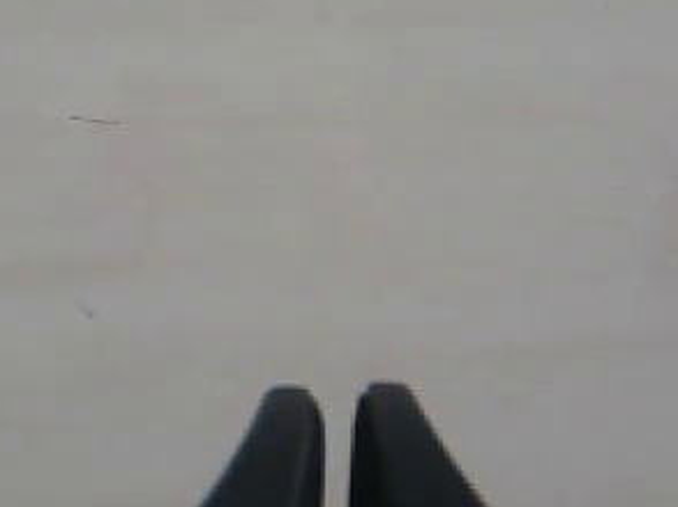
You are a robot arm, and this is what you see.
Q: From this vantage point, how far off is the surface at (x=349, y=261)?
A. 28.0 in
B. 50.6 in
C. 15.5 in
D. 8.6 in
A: C
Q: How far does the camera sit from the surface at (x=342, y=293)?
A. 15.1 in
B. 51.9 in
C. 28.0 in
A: A
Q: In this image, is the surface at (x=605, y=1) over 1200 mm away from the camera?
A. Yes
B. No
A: B
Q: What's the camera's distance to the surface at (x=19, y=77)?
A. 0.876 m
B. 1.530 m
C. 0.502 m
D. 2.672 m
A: C
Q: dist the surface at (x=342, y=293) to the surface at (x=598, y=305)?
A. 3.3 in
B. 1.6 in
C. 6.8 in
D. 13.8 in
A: A
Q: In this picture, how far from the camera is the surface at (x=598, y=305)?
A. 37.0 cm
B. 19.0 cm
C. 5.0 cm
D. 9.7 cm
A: A
